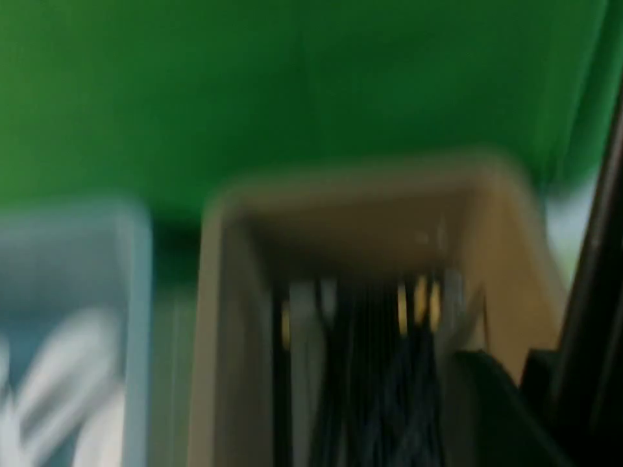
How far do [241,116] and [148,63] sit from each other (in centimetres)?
7.1

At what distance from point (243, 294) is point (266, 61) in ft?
0.51

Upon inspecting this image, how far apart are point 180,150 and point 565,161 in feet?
0.98

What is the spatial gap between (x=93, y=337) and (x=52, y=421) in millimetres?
65

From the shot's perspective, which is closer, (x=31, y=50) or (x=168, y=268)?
(x=31, y=50)

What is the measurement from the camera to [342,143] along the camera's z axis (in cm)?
44.1

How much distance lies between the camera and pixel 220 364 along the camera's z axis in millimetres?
332

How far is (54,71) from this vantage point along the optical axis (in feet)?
1.22

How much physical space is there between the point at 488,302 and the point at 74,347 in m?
0.30

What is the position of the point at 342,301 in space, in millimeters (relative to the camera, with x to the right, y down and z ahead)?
(23, 51, 436)

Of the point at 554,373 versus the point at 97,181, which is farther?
the point at 97,181

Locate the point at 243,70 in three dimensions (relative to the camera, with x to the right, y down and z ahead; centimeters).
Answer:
(-4.5, -10.8, 39.0)

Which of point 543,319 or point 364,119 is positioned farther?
point 364,119

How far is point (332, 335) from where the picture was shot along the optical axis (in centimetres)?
42.1

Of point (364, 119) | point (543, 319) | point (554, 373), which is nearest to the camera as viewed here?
point (554, 373)

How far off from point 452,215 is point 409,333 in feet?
0.30

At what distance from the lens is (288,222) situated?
42.1cm

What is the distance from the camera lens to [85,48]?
0.36 m

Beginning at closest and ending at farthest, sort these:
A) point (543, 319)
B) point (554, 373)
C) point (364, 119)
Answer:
point (554, 373) < point (543, 319) < point (364, 119)

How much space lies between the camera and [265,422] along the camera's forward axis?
0.37 metres

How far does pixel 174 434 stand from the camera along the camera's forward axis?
15.70 inches

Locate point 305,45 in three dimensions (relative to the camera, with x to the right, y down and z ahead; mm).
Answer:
(-4, -121, 379)

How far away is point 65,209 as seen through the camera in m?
0.45
